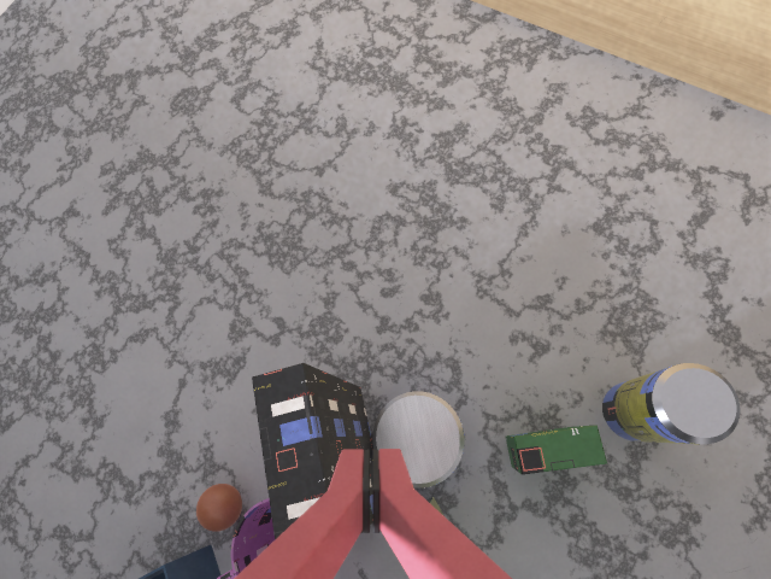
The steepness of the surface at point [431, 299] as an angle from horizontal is 0°.
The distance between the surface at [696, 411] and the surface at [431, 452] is 0.210 m.
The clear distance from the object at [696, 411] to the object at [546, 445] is 0.029 m.
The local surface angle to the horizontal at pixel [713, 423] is 0°.
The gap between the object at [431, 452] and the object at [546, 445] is 0.038 m.
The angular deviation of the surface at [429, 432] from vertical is 90°.
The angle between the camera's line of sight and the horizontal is 70°.
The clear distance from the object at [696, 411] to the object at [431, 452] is 0.130 m.
